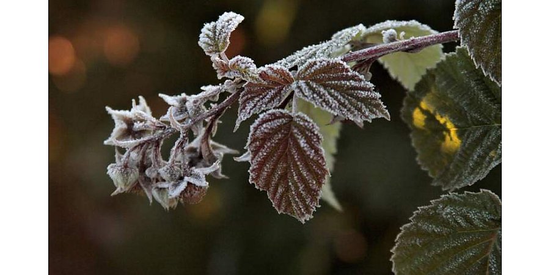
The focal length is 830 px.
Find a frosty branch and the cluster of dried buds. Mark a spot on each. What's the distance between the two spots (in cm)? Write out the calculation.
Frosty branch: at (275, 122), depth ~ 29.9 cm
Cluster of dried buds: at (182, 154), depth ~ 31.9 cm
Offset in the image plane ~ 3.8 cm
Depth offset = 31.9 - 29.9 = 2.0 cm
Straight-line distance = sqrt(offset in the image plane**2 + depth offset**2) = sqrt(3.8**2 + 2.0**2) = 4.3 cm
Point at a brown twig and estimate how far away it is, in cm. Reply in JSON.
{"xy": [401, 46], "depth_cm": 31.6}
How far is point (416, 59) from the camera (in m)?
0.414
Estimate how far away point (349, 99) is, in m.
0.292
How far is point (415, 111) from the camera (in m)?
0.421
